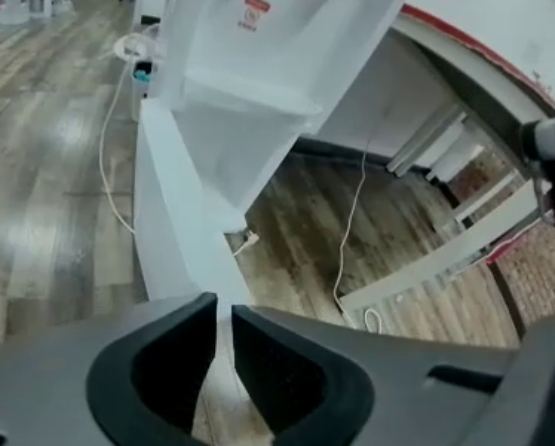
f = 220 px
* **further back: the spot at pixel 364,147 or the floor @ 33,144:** spot at pixel 364,147
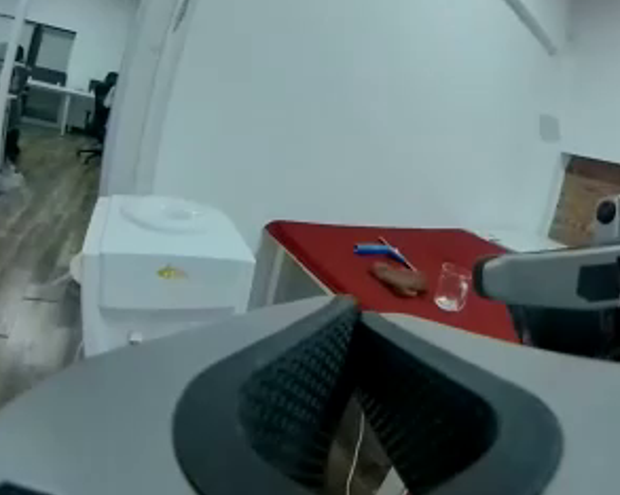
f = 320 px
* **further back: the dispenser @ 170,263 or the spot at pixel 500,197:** spot at pixel 500,197
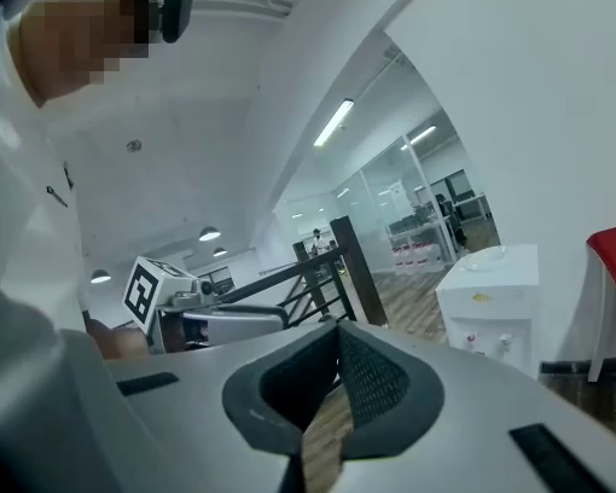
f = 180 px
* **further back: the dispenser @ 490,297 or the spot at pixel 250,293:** spot at pixel 250,293
